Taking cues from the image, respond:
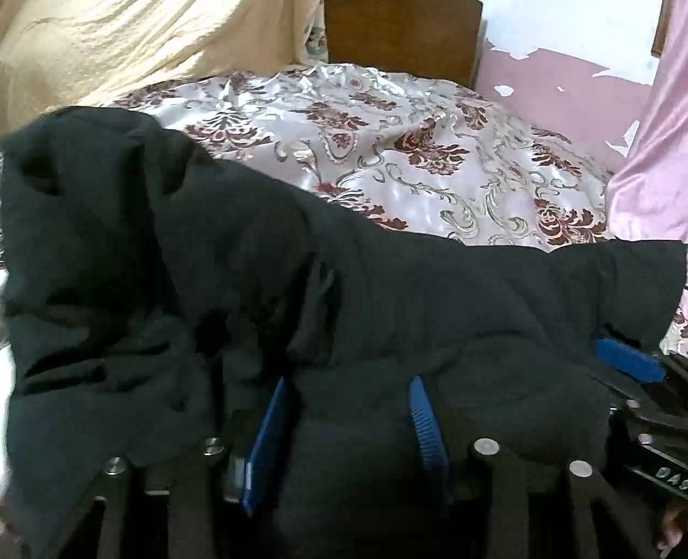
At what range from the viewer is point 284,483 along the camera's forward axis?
8.6 centimetres

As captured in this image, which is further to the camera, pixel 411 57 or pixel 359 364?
pixel 411 57

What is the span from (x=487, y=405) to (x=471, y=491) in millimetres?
63

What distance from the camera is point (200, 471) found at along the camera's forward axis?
63mm

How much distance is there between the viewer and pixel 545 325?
163 millimetres

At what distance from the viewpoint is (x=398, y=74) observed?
108.5cm

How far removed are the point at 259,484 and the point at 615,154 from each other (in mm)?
1133

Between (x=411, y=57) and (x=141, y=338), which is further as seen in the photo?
(x=411, y=57)

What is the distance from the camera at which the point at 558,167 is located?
0.592 meters

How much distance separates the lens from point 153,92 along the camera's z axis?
19.17 inches

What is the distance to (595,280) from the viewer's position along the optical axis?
19.3cm

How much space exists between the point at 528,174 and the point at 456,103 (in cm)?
51.0

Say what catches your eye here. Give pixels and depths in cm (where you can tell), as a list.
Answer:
- floral satin bedspread (398, 148): 50.2 cm
- large black padded jacket (246, 284): 12.3 cm
- yellow cloth (138, 28)
- brown wooden headboard (398, 18): 101.1 cm

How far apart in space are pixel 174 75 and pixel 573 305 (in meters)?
0.812

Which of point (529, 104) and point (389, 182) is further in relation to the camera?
point (529, 104)

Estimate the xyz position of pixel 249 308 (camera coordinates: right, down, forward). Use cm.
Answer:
(-3.7, 1.1, 12.5)

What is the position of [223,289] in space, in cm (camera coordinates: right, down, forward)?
(-4.6, 0.4, 12.1)

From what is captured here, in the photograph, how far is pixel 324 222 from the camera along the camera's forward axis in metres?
0.144
